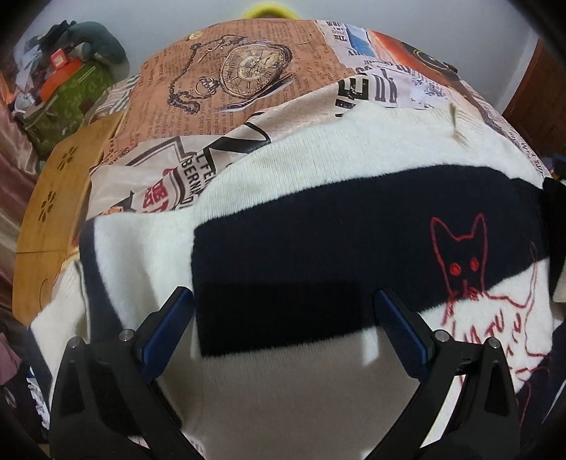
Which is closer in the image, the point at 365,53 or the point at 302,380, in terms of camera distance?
the point at 302,380

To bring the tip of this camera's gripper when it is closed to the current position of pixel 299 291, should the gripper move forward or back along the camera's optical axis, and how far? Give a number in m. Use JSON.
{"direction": "back", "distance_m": 0.021}

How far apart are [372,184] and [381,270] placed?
57 millimetres

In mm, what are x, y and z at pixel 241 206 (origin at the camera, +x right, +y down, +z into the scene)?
(-28, -14, 145)

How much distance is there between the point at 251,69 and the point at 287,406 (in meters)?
0.41

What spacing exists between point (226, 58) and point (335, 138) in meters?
0.30

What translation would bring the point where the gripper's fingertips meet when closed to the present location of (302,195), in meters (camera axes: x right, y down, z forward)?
(0.013, -0.056, 0.010)

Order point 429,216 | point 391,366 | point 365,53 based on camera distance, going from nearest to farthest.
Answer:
point 391,366
point 429,216
point 365,53

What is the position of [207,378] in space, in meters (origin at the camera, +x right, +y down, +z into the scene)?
(-0.041, 0.081, 0.091)

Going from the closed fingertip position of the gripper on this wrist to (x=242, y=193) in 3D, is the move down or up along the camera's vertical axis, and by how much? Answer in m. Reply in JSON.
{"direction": "up", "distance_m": 0.059}

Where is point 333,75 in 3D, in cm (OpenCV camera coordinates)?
(7.3, -22.2, 25.5)

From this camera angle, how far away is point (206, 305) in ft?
0.36

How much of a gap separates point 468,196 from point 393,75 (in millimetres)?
189

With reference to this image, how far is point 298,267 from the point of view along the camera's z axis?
11.4 centimetres

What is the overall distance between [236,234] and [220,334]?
61mm

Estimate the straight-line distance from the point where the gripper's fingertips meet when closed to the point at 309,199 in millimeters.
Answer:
56

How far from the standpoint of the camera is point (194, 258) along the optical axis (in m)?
0.13

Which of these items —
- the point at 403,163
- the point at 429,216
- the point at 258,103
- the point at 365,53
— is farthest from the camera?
the point at 365,53

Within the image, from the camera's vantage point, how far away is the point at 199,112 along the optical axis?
0.892ft

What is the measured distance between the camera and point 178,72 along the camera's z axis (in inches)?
11.69

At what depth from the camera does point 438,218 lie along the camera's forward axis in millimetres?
114

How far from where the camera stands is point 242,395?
0.286ft

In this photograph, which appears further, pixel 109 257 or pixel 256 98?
pixel 256 98

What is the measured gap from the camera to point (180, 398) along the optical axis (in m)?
0.08

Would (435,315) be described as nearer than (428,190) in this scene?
Yes

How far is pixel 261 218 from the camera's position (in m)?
0.14
